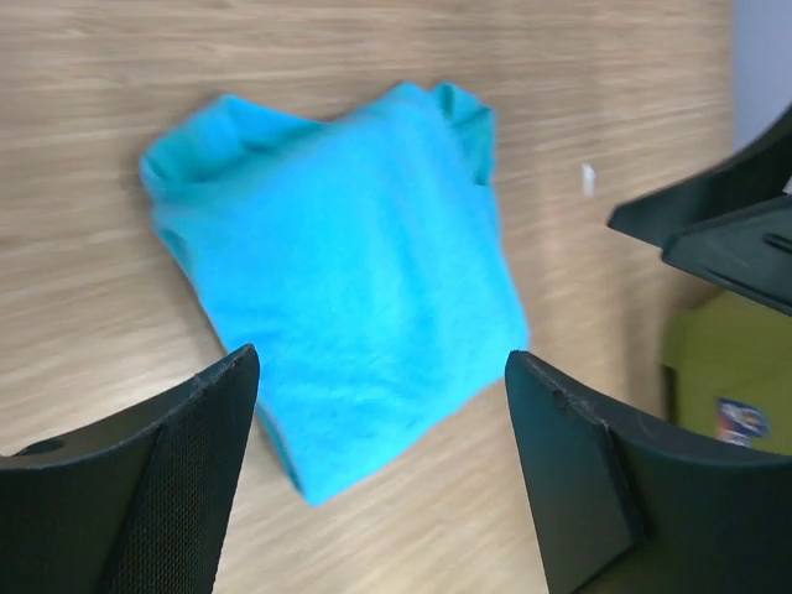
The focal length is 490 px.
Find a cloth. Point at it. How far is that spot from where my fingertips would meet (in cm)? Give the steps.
Where the fingertips would meet: at (386, 359), depth ≈ 14.9 cm
Cloth: at (334, 244), depth ≈ 26.1 cm
Forward = object depth − fingertip depth = 26.1 − 14.9 = 11.2 cm
Right of the fingertips ≈ -3.0 cm
Down from the fingertips ≈ -4.8 cm
Distance = √(forward² + right² + down²) = √(11.2² + (-3.0)² + (-4.8)²) = 12.5 cm
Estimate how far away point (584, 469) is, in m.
0.092
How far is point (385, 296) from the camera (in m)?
0.280
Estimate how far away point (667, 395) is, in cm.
55.7
